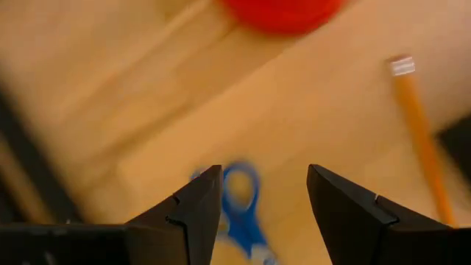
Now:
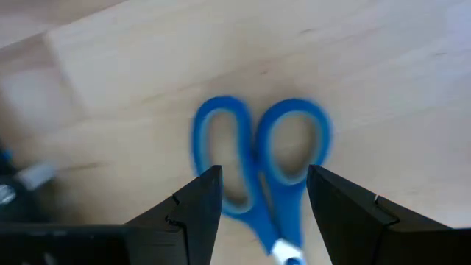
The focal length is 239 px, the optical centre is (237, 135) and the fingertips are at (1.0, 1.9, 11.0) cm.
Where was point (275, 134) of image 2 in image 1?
[232, 181]
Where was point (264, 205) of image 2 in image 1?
[238, 224]
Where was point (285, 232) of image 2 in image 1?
[255, 240]
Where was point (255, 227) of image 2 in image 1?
[239, 240]
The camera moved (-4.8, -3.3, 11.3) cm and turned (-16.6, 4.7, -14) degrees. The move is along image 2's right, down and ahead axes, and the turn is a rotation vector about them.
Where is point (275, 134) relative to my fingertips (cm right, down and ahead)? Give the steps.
In image 1: (232, 181)
Lens distortion: small
With the camera's turn undone = (232, 181) rotated by (16.6, -4.7, 14) degrees = (210, 107)
Parallax in x = 210 − 275 = -65 px
Pixels from centre = 210 − 237 = -27 px
Depth = (focal length × move right − pixels from centre × move ahead) / parallax = (239 × (-4.8) − (-27) × 11.3) / (-65) = (-1147.2 − (-305.1)) / (-65) = -842.1 / (-65) = 13.0 cm
Right of the camera = (x − centre x) × depth / focal length = (275 − 237) × 13.0 / 239 = 2.1 cm
Down from the camera = (y − centre y) × depth / focal length = (134 − 135) × 13.0 / 239 = -0.1 cm
Offset = (right, down, depth) − fingertips = (2.1, -0.1, 13.0) − (1.0, 1.9, 11.0) = (1.1, -2.0, 2.0) cm
Between the fingers? no
